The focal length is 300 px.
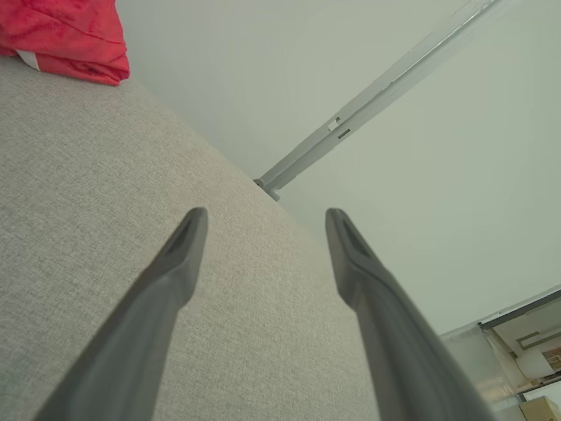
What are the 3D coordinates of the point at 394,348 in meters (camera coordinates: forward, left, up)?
(0.064, -0.024, -0.029)

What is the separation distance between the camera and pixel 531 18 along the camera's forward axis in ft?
2.069

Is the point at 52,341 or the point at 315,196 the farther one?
the point at 315,196

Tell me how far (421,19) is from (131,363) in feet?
2.566

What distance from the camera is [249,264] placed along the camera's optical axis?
322 millimetres

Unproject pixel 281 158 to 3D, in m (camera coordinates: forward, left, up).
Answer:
(0.802, -0.003, 0.142)

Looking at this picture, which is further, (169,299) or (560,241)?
(560,241)

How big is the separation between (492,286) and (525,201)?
0.380 meters

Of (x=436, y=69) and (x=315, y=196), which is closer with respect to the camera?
(x=436, y=69)

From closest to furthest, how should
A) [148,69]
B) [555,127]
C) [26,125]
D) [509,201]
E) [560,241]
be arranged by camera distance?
[26,125] < [148,69] < [555,127] < [509,201] < [560,241]

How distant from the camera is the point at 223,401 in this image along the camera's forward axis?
213 millimetres

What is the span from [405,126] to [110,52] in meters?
0.690

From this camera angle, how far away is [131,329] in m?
0.061

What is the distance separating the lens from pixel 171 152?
0.332 m

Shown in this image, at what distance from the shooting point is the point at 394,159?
0.816 meters

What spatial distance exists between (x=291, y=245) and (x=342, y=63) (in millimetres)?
466

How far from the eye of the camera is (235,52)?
638 millimetres

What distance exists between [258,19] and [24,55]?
494 millimetres

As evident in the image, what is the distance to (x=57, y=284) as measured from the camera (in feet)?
0.553

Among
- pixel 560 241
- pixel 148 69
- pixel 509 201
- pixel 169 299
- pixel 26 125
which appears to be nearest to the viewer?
pixel 169 299

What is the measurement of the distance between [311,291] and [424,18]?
61.8cm

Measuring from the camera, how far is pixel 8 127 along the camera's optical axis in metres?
0.195

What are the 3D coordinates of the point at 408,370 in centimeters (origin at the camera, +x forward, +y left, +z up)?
(5.9, -2.5, -3.1)
